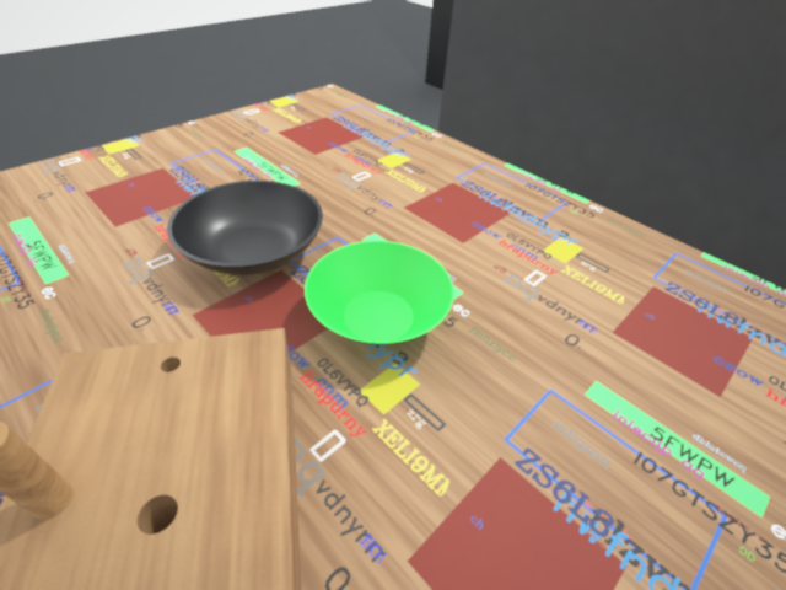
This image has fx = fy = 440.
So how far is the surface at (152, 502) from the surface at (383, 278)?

7.4in

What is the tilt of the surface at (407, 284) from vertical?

41 degrees

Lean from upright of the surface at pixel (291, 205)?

37 degrees

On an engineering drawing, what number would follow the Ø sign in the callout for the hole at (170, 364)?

0.4in

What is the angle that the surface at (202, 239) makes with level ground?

39 degrees

